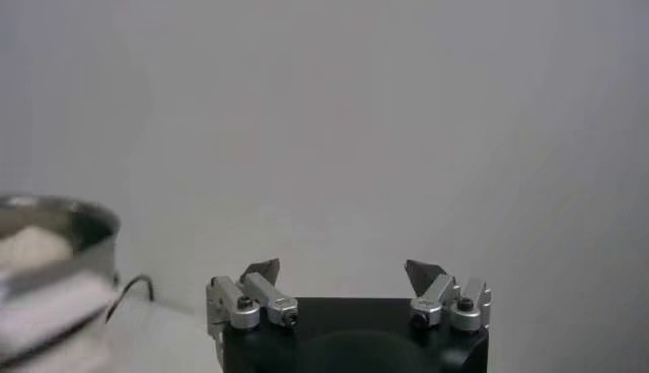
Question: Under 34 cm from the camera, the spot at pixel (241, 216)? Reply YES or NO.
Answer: NO

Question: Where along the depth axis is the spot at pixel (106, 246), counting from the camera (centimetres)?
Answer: roughly 32.1 cm

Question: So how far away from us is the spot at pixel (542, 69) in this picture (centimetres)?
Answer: roughly 44.1 cm

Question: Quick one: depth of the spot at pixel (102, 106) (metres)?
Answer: roughly 0.605 m

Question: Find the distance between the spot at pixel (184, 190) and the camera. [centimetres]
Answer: roughly 58.7 cm

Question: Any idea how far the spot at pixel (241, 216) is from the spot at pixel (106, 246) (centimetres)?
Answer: roughly 25.5 cm

